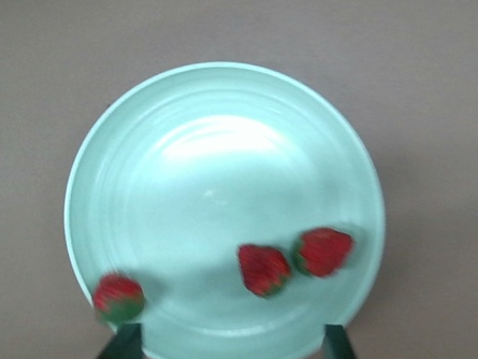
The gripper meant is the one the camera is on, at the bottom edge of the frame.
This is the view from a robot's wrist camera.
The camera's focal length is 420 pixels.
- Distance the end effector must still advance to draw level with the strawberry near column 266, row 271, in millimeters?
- Something like 95 millimeters.
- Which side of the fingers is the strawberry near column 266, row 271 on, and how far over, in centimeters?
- 1.5 centimeters right, roughly.
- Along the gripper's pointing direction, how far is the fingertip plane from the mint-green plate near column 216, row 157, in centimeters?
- It's 11.4 centimeters.
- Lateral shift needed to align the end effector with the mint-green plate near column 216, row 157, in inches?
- About 0.7 inches left, I think.
